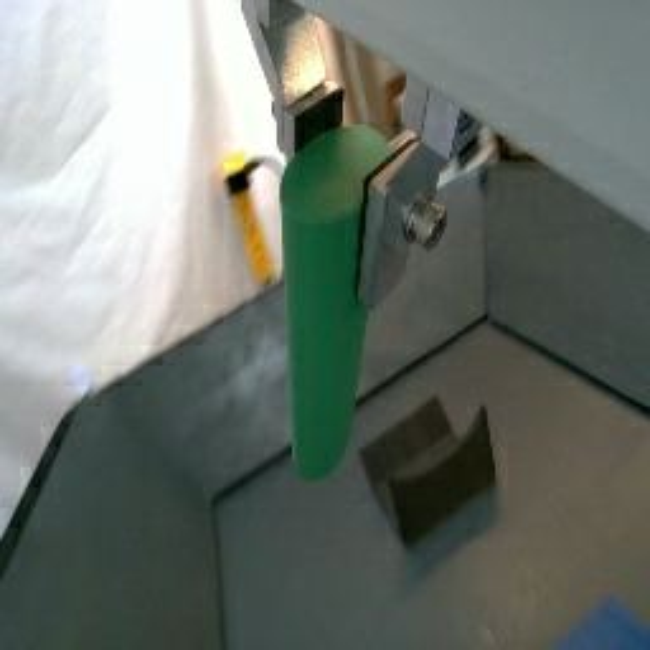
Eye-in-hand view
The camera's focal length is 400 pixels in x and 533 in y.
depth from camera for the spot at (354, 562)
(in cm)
About 44 cm.
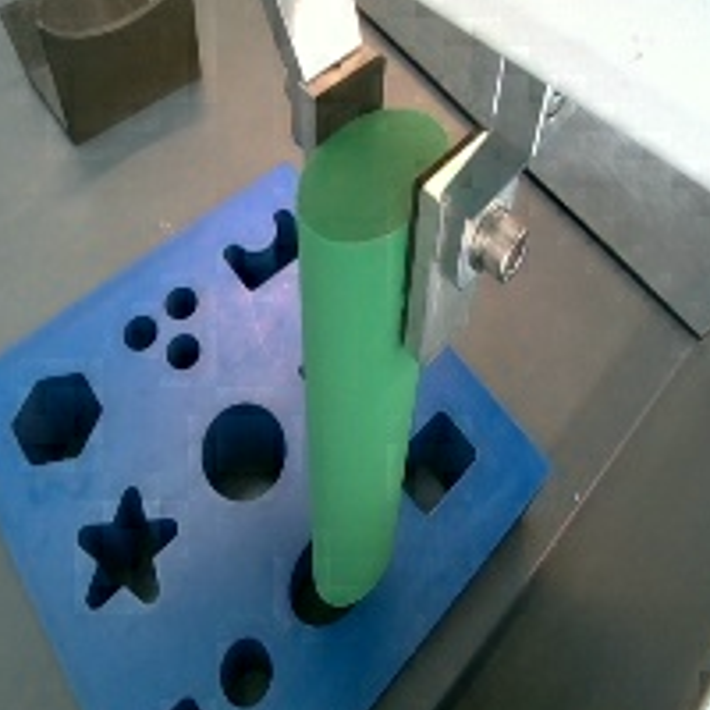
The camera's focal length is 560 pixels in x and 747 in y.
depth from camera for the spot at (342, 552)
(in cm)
About 21 cm.
